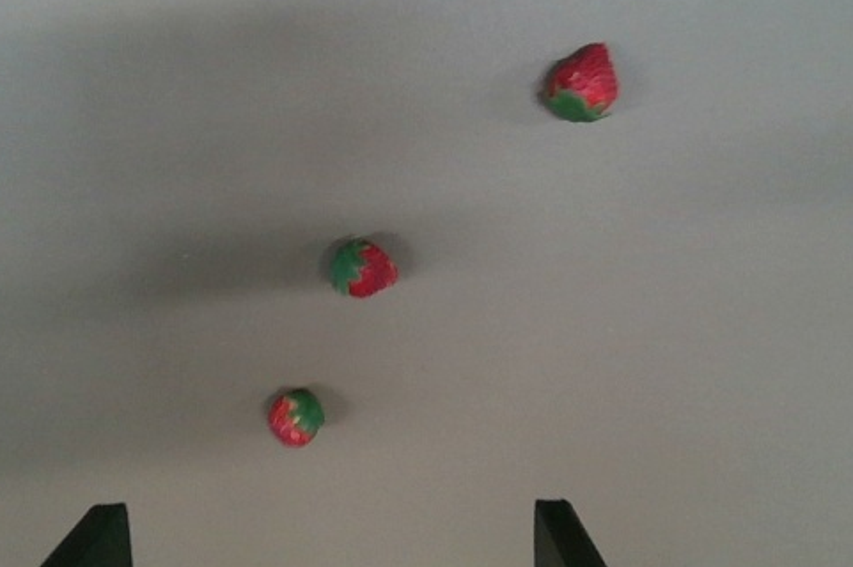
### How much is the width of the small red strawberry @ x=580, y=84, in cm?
3.6 centimeters

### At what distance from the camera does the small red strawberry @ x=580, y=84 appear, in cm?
31.8 centimeters

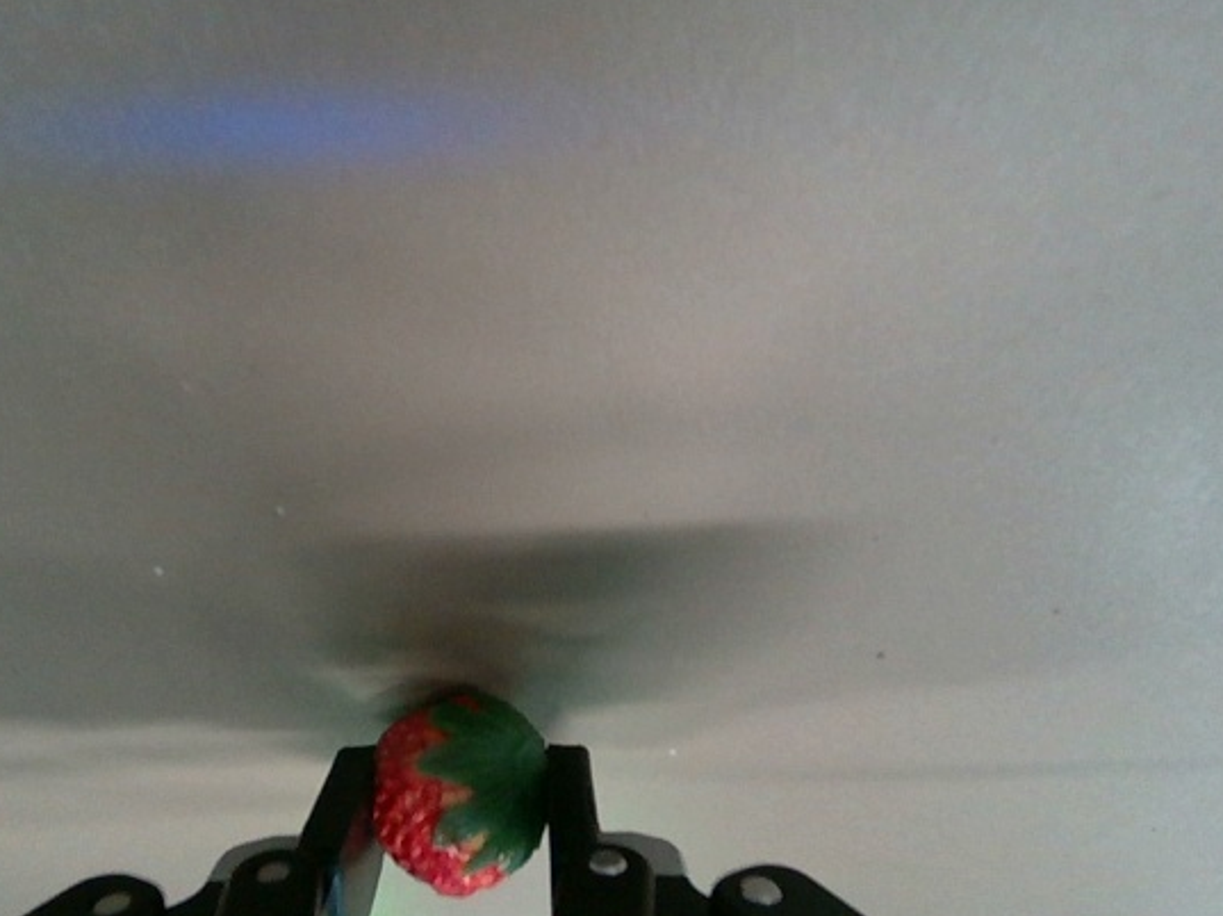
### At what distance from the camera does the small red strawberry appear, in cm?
14.1 centimeters

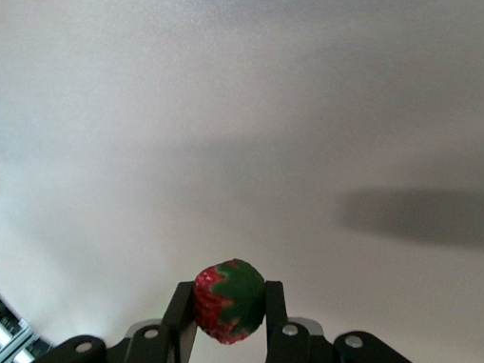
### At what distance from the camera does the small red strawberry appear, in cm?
14.1 centimeters

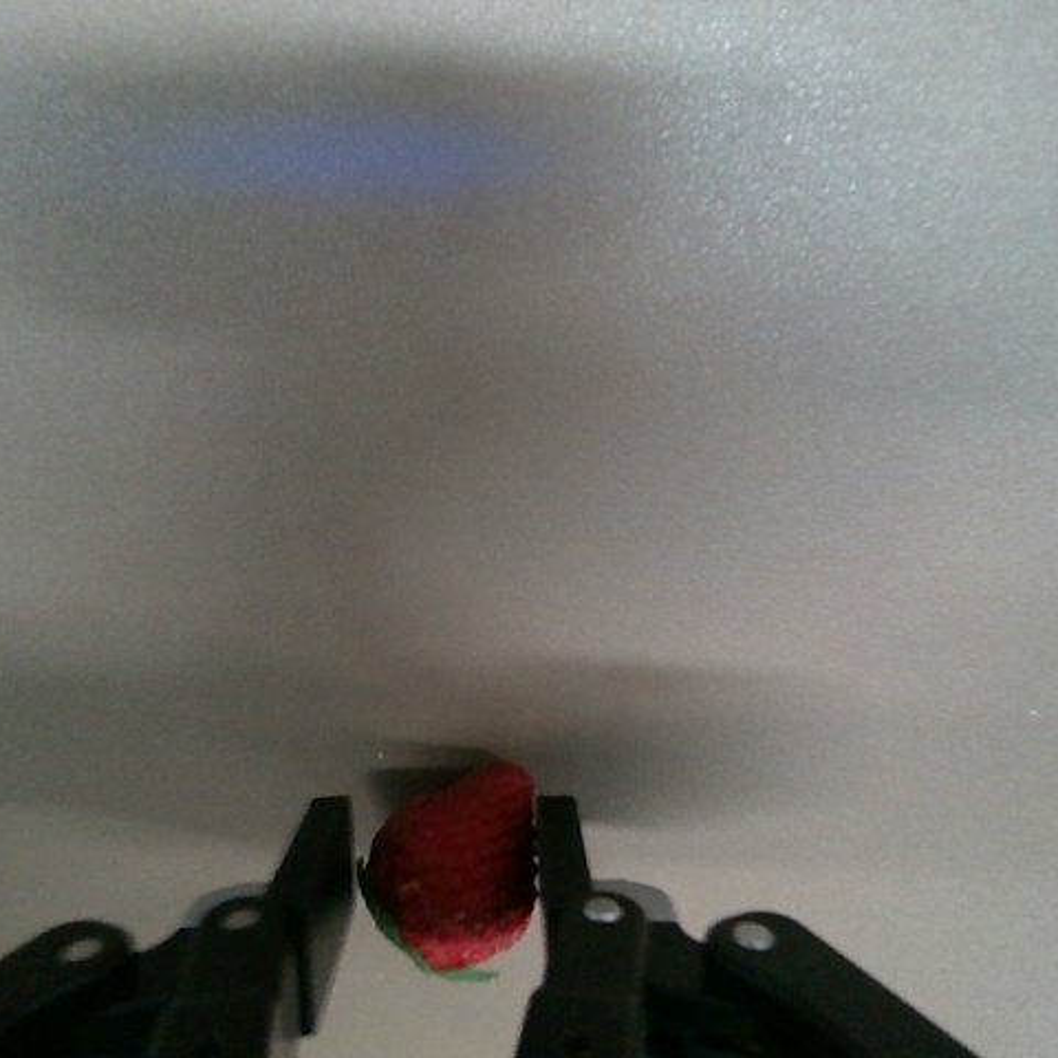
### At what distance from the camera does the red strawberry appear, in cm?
14.0 centimeters

